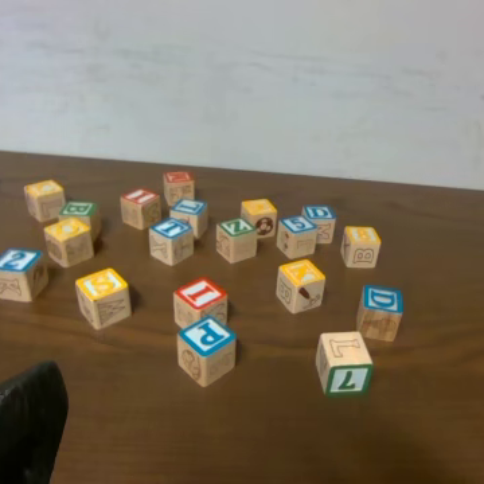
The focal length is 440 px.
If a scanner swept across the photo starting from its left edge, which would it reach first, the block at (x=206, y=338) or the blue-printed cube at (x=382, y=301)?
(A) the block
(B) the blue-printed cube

A

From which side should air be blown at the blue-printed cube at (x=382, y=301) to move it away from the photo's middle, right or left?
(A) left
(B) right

A

